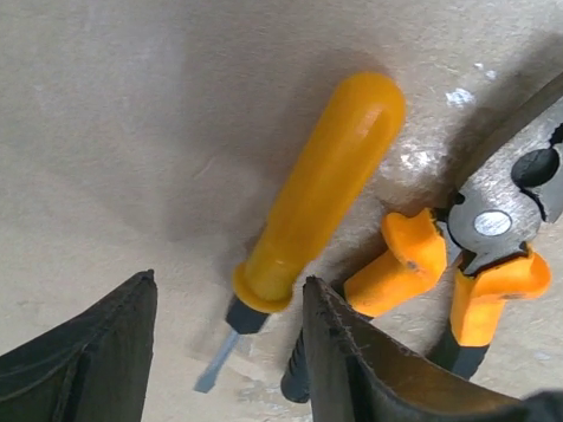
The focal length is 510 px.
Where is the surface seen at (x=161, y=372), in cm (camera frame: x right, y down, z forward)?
(-4.9, 6.6, 20.7)

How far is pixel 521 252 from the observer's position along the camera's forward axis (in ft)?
0.433

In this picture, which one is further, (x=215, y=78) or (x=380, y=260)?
(x=380, y=260)

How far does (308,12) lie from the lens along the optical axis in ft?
0.368

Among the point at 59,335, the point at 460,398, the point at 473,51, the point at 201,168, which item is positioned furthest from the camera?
the point at 201,168

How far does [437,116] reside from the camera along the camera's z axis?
12.4 centimetres

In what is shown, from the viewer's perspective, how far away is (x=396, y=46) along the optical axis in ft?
0.376

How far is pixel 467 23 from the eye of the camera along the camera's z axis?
0.110m

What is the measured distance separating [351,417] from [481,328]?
84 mm

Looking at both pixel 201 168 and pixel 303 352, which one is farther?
pixel 303 352

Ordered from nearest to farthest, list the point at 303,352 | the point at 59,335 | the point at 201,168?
the point at 59,335
the point at 201,168
the point at 303,352

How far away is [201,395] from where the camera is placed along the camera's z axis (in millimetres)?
214

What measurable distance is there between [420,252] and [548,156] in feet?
0.119

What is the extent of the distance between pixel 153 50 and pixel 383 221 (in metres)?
0.074

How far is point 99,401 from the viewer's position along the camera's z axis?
0.290ft

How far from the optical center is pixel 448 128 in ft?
0.413

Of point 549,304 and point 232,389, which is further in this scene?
point 232,389

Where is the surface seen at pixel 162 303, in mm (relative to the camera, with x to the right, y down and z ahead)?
(-42, 33, 179)

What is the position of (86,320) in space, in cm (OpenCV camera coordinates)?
(-4.0, 2.2, 10.2)

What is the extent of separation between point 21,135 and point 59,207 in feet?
0.085

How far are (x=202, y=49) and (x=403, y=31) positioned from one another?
46mm

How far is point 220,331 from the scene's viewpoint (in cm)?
18.5

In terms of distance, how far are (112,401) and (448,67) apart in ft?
0.331
